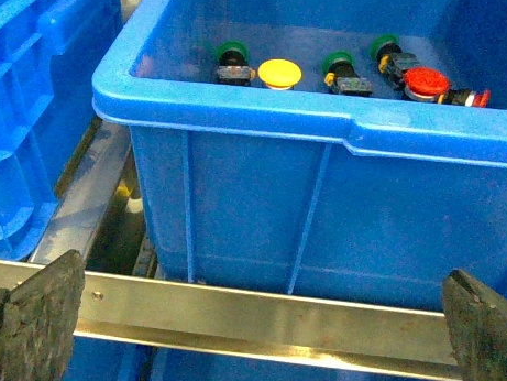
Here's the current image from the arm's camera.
If the hand sits mid-frame, which side of it, right or left, has less room to spare because of the upright red button located at (426, 84)?
[1] right
[2] left
1

Scanning the image like a line of English text, which would you come to first, the upright red button located at (426, 84) or the yellow button located at (278, 72)?
[1] the upright red button
[2] the yellow button
2

